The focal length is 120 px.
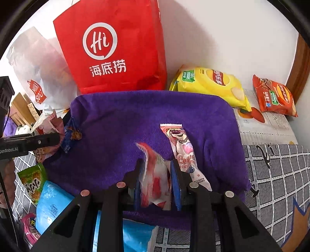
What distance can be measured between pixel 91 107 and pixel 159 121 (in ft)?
0.562

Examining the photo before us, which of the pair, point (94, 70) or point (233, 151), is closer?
point (233, 151)

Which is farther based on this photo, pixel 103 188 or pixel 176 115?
pixel 176 115

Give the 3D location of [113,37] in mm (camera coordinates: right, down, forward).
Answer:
(-80, -171, 155)

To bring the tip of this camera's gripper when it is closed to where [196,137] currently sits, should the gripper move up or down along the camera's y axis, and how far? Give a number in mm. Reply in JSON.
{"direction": "up", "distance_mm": 27}

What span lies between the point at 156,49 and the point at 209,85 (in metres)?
0.129

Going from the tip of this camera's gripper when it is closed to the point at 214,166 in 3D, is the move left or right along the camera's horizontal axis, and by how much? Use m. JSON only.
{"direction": "right", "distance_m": 0.073}

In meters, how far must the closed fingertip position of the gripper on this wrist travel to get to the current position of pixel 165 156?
0.040

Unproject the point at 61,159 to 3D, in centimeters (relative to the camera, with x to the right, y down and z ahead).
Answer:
(-19.0, 5.3, 17.4)

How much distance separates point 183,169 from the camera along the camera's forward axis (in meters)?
0.130

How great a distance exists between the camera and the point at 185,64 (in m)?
0.281

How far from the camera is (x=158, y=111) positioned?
0.733ft

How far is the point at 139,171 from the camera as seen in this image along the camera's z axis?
88mm

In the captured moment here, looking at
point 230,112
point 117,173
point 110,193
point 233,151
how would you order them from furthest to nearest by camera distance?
point 230,112
point 117,173
point 233,151
point 110,193

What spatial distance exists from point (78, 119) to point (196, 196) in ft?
0.882

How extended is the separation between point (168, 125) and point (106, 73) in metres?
0.174

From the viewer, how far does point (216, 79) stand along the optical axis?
22.9cm

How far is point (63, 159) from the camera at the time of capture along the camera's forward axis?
173 millimetres

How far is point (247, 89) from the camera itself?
0.281 meters

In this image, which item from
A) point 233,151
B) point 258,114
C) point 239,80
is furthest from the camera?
point 239,80

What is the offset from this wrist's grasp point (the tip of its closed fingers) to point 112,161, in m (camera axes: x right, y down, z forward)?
(-0.070, 0.008, 0.040)

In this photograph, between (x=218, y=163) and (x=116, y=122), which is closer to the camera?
(x=218, y=163)

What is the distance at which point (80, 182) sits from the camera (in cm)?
14.4

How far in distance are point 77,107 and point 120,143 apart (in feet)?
0.514

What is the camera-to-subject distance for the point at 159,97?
0.221 metres

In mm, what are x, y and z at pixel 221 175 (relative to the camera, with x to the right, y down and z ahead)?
(77, 53, 123)

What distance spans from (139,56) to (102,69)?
0.089m
